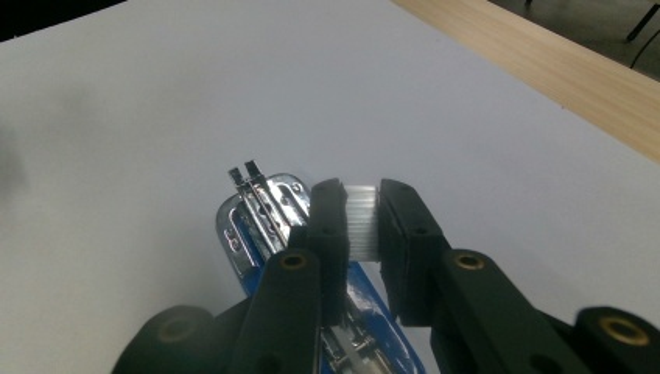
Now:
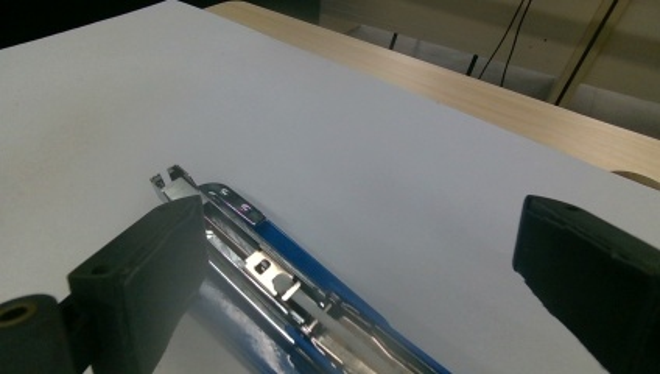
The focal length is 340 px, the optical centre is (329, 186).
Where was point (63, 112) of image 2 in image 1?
[177, 69]
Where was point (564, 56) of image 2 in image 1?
out of view
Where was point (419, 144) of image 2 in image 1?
[520, 160]
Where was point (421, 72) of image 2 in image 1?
[554, 53]
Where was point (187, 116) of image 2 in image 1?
[280, 87]
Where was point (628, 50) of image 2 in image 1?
out of view
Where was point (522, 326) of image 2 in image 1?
out of view
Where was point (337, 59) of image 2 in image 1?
[452, 27]
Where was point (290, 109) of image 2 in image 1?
[382, 93]
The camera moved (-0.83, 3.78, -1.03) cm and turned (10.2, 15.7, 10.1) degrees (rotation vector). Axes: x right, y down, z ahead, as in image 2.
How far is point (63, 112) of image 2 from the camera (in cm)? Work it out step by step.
In image 1: (177, 69)
Lens distortion: small
Corrected for the turn = (177, 69) rotated by (-10.2, -15.7, -10.1) degrees = (39, 159)
Disparity in y = 159 - 112 = 47 px
Pixels from centre = 159 - 186 = -27 px
Depth = (focal length · move down - pixels from centre · move ahead) / disparity = (340 · 3.78 - (-27) · (-1.03)) / 47 = (1285.2 - 27.81) / 47 = 1257.39 / 47 = 26.8 cm
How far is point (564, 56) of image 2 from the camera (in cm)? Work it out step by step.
In image 1: out of view, so can't triangulate
Depth by eye ≈ 112.3 cm
